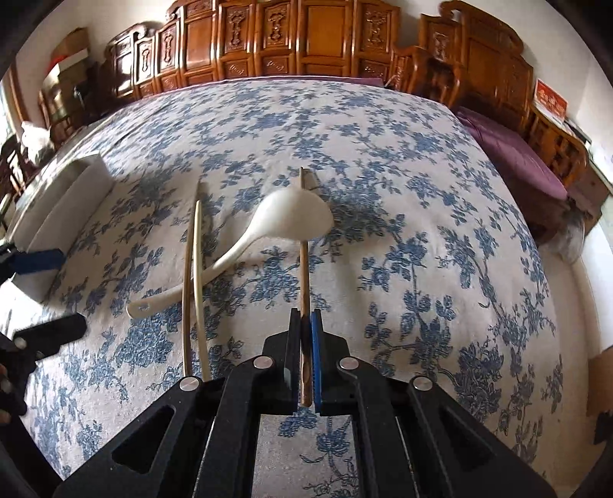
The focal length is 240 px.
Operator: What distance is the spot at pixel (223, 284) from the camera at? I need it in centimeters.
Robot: The spot at pixel (223, 284) sits about 15.7 cm away.
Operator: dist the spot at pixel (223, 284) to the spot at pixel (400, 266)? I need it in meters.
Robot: My estimate is 0.128 m.
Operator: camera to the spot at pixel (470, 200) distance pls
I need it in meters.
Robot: It's 0.210 m away.
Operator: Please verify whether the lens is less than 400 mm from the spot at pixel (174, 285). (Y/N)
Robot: Y
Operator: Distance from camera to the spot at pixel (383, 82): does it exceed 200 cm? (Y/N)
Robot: N
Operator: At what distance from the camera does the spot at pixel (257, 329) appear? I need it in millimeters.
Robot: Estimated at 140 mm.
